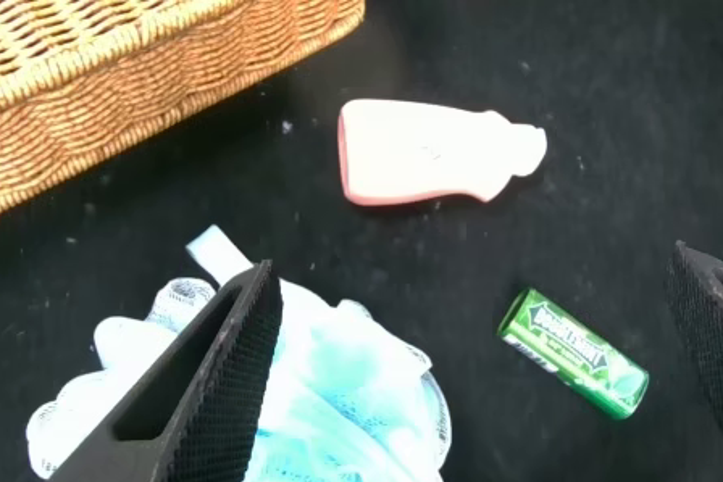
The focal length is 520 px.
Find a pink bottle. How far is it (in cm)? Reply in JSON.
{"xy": [425, 152], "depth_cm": 26.5}
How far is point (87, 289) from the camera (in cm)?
23.1
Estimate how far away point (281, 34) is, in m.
0.264
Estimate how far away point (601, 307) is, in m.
0.299
